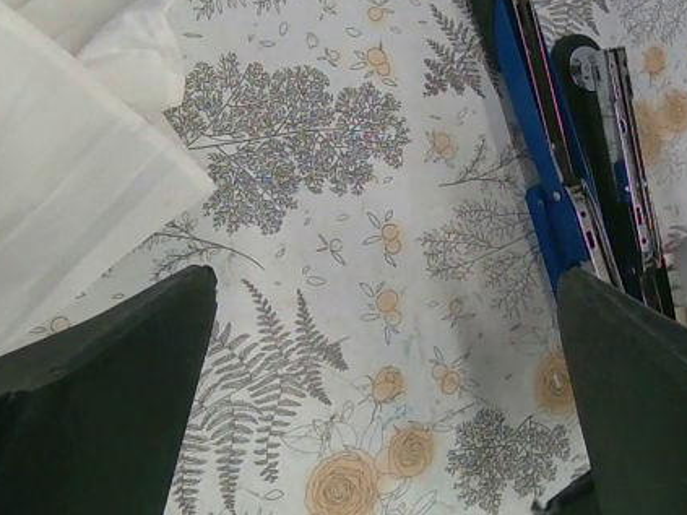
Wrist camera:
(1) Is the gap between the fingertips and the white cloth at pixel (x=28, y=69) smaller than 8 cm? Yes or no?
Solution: No.
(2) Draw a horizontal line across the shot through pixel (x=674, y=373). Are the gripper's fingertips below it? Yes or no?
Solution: No.
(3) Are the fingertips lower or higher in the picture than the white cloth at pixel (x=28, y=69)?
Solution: Lower.
